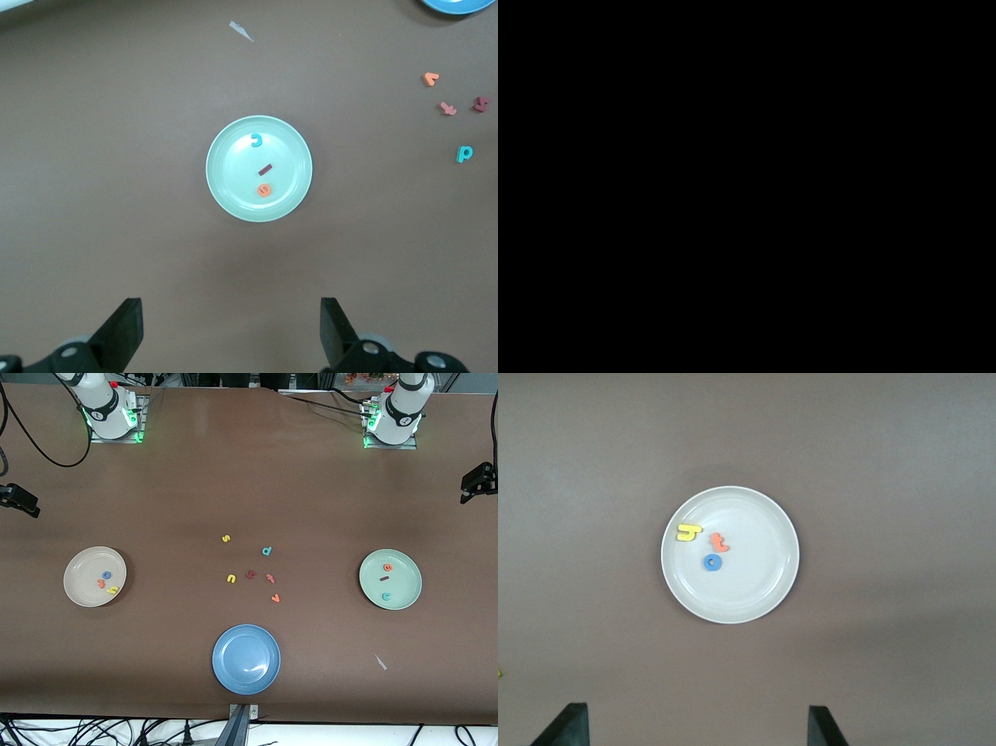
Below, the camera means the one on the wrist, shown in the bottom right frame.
the beige plate seen at column 753, row 587 depth from viewpoint (inches): 22.1
the point at column 939, row 664–the beige plate seen at column 753, row 587 distance (inches): 12.4
the point at column 883, row 574 depth (from camera) (inches): 22.4
the point at column 874, row 566 distance from viewpoint (inches): 22.4
the point at column 790, row 564 / the point at column 730, row 669 distance (inches): 7.5
